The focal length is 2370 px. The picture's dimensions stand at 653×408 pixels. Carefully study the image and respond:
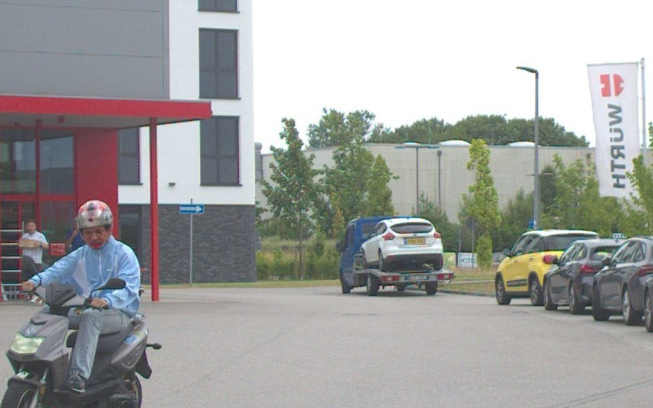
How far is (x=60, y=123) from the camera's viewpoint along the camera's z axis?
173 ft

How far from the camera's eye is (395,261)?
7000 centimetres

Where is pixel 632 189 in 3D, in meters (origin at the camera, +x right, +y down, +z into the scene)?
(8.78, -0.42, 67.89)

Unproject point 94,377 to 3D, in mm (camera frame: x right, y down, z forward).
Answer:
(-1699, 1263, 17314)

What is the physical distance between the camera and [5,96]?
164 ft

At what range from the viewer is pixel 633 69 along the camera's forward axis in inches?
2667

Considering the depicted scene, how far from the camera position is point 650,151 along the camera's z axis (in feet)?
222

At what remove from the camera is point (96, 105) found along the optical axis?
166ft

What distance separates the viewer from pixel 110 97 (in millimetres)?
50887

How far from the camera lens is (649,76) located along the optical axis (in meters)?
67.7

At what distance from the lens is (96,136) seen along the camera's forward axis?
2195 inches
